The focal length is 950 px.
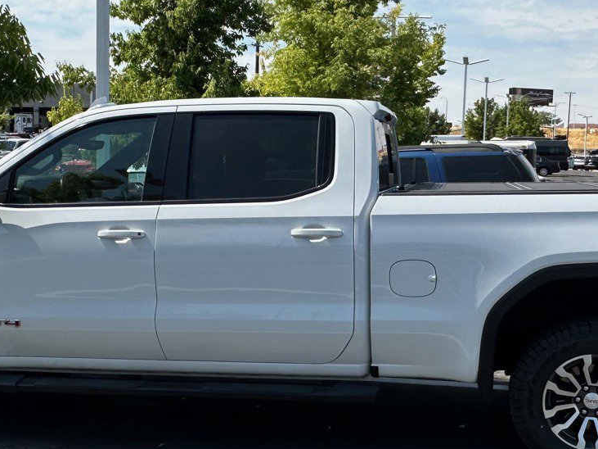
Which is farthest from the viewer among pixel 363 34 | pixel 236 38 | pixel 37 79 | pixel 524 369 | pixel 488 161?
pixel 363 34

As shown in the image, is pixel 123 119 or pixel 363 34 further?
pixel 363 34

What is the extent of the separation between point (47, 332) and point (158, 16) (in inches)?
587

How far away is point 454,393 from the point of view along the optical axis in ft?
21.4

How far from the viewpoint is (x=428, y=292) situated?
4747mm

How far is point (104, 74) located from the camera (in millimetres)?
11395

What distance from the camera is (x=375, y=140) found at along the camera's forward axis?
5066mm

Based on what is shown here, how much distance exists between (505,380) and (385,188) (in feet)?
6.95

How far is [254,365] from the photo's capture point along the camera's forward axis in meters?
5.00

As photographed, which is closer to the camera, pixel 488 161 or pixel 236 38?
pixel 488 161

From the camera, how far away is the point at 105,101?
11331 millimetres

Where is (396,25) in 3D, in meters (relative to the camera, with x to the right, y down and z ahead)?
(2.68, -5.43, 26.07)

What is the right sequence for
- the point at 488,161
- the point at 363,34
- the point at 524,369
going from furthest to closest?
the point at 363,34, the point at 488,161, the point at 524,369

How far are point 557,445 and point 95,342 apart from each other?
2501 millimetres

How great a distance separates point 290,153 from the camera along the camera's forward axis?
508 cm

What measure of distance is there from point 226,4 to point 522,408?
15.7 m

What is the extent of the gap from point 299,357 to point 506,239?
1.23 metres

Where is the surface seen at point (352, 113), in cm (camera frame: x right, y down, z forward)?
(29, -60, 513)

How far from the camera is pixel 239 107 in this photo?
5.22 metres

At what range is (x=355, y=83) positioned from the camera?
2413 cm

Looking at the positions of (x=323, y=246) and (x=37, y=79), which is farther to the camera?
(x=37, y=79)

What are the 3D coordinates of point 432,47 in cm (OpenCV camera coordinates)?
(395, -521, 2809)

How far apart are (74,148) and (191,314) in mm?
1158
